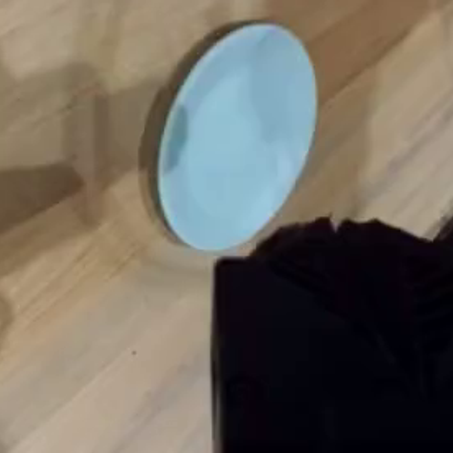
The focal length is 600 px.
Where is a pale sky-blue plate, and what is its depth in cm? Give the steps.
Pixel: (242, 118)
Opposite edges: (203, 248), (271, 25)
Size in pixels = √((271 − 203)² + (248 − 25)²) = 233 px
Physical size ≈ 11.3 cm
Depth = focal length × physical size ÷ size in pixels = 600 × 11.3 ÷ 233 = 29.1 cm
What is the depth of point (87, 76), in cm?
22.4
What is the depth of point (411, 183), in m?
0.490
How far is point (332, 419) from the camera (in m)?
0.118
